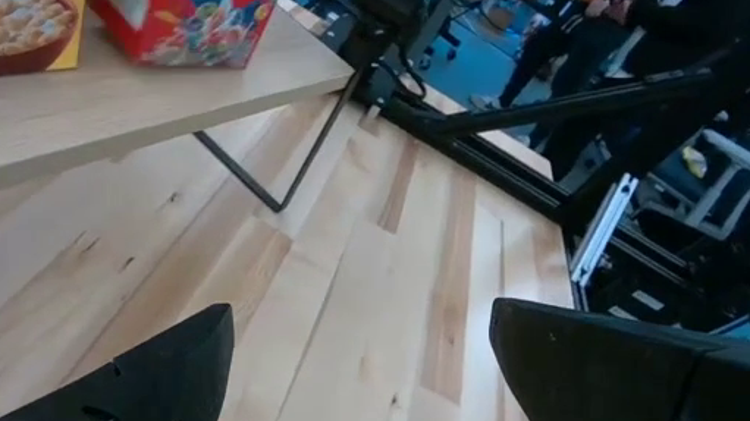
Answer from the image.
Using the gripper's own axes, the move from the fingertips to the box at (187, 18) is 72 millimetres left, 78 millimetres up and 147 millimetres forward.
